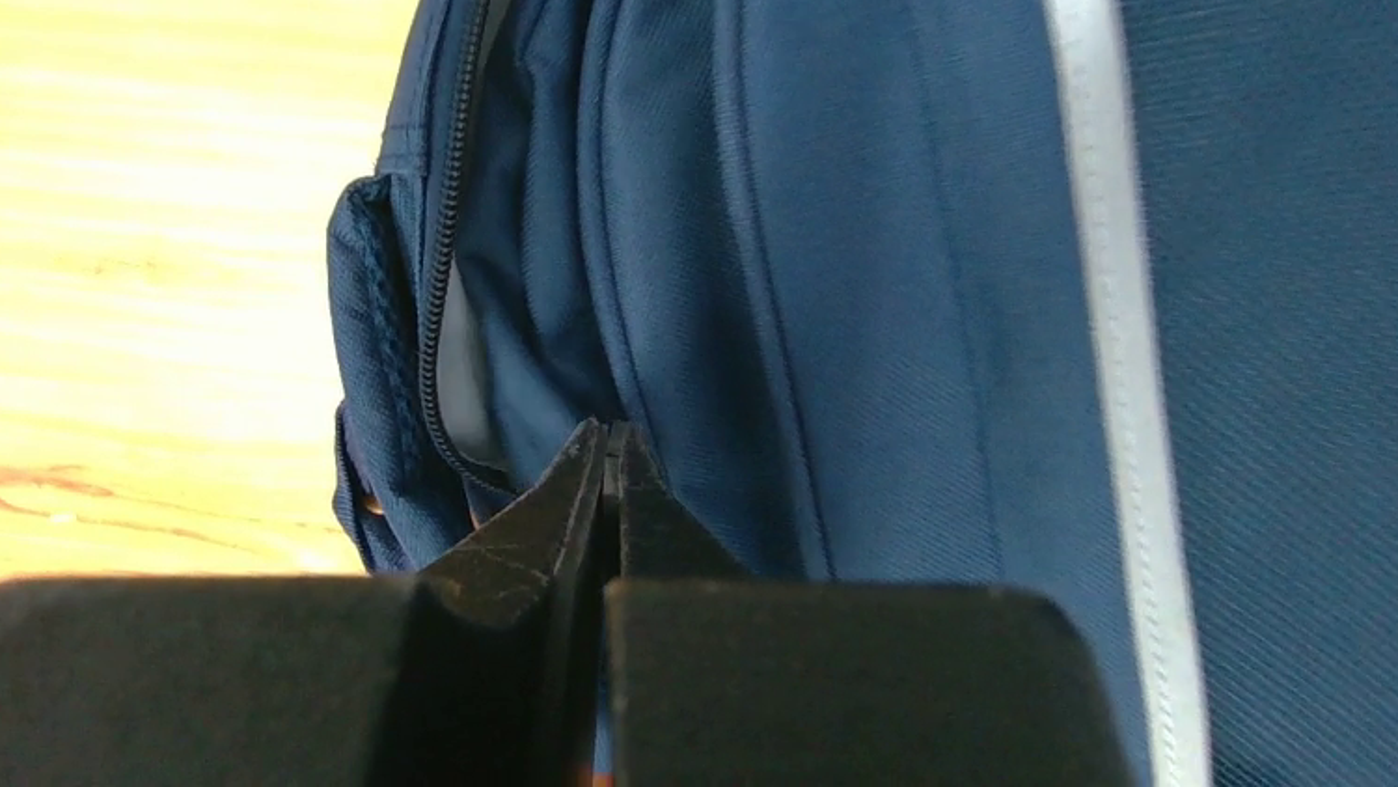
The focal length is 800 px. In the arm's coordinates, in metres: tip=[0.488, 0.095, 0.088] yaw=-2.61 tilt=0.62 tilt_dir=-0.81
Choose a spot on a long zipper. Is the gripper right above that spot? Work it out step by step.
Long zipper: at (466, 469)
Where the gripper would land: (631, 402)
Gap right in the picture ≈ -0.035 m
Gap up in the picture ≈ -0.016 m
Picture right, in the arm's axes = (cos(yaw), sin(yaw)) = (cos(-2.61), sin(-2.61)) = (-0.862, -0.507)
Picture up, in the arm's axes = (-sin(yaw), cos(yaw)) = (0.507, -0.862)
Move = gap right · picture right + gap up · picture up = -0.035 · (-0.862, -0.507) + (-0.016) · (0.507, -0.862) = (0.022, 0.032) m
Goal = tip + move = (0.488, 0.095) + (0.022, 0.032) = (0.510, 0.127) m
Distance to move = √(0.022² + 0.032²) = 0.039 m
Lined up (within 0.02 m)? 0.039 ≥ 0.02, so no
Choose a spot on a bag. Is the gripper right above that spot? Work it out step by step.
Bag: at (1003, 340)
Where the gripper would land: (631, 402)
Gap right in the picture ≈ 0.070 m
Gap up in the picture ≈ 0.019 m
Picture right, in the arm's axes = (cos(yaw), sin(yaw)) = (cos(-2.61), sin(-2.61)) = (-0.862, -0.507)
Picture up, in the arm's axes = (-sin(yaw), cos(yaw)) = (0.507, -0.862)
Move = gap right · picture right + gap up · picture up = 0.070 · (-0.862, -0.507) + 0.019 · (0.507, -0.862) = (-0.051, -0.052) m
Goal = tip + move = (0.488, 0.095) + (-0.051, -0.052) = (0.437, 0.043) m
Distance to move = √((-0.051)² + (-0.052)²) = 0.073 m
Lined up (within 0.02 m)? 0.073 ≥ 0.02, so no
